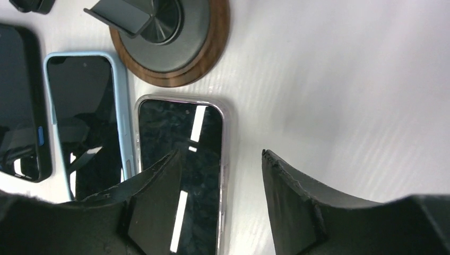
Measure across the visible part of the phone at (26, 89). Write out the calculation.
Real span ≈ 15.0 cm
Endpoints: (26, 28), (26, 179)
Span in pixels = 179 − 28 = 151 px
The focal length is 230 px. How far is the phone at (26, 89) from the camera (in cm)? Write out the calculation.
Depth = focal length × real span ÷ span in pixels = 230 × 15.0 ÷ 151 = 22.8 cm
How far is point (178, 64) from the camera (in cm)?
16.1
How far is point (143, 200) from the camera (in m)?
0.077
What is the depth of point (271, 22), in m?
0.145
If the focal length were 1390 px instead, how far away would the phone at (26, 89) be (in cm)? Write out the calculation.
Depth = focal length × real span ÷ span in pixels = 1390 × 15.0 ÷ 151 = 138.1 cm
